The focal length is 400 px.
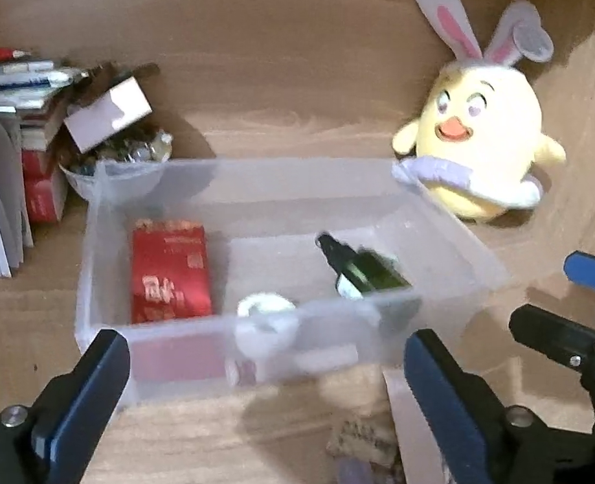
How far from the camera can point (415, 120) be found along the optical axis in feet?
1.55

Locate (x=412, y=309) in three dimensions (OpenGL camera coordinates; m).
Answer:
(0.068, -0.040, -0.225)

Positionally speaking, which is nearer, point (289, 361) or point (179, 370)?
point (179, 370)

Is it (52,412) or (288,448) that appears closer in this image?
(52,412)

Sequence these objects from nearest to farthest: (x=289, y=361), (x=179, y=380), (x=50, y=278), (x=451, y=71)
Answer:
(x=179, y=380), (x=289, y=361), (x=50, y=278), (x=451, y=71)

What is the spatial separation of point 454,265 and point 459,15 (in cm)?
29.1

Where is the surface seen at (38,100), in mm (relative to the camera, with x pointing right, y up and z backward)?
(-176, 96, -217)

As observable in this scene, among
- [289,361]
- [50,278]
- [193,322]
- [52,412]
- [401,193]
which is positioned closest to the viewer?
[52,412]

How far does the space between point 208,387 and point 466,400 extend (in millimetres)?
168

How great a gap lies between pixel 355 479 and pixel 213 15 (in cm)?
39.3

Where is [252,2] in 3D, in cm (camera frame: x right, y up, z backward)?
(-4.0, 23.6, -34.0)

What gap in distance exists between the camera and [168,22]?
0.33 m

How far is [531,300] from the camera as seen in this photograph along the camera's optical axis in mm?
341

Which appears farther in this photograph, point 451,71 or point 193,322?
point 451,71

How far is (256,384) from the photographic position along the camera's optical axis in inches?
8.97

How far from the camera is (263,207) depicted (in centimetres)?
33.5

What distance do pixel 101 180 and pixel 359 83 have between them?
313 mm

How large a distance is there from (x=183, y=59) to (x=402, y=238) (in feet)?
0.89

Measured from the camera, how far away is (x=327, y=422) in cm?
22.1

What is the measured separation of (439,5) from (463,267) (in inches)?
11.77

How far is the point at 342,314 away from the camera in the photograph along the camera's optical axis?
20.2cm

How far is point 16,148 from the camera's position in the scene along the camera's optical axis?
0.797 ft

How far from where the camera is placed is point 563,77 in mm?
356
